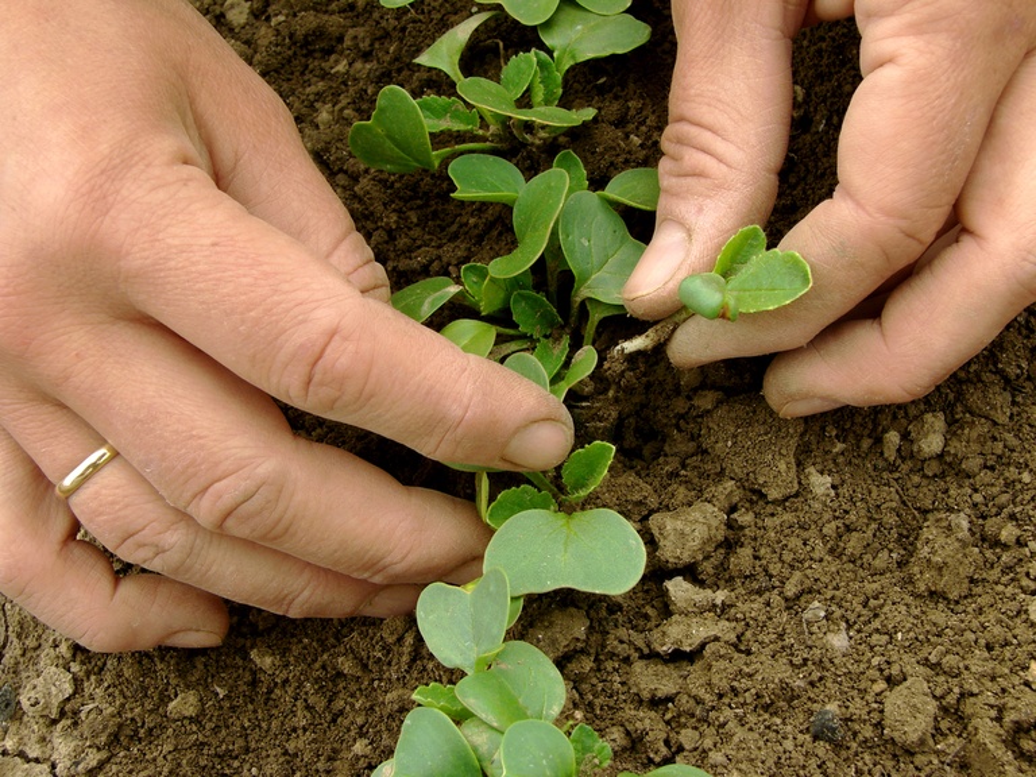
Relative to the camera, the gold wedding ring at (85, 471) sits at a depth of 30.4 cm.
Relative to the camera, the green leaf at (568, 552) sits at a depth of 28.3 cm.
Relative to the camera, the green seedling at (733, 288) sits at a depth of 27.7 cm.
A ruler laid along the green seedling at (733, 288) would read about 3.8 cm.
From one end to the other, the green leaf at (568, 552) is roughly 3.0 cm.
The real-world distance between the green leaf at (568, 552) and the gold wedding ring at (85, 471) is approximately 10.1 cm.
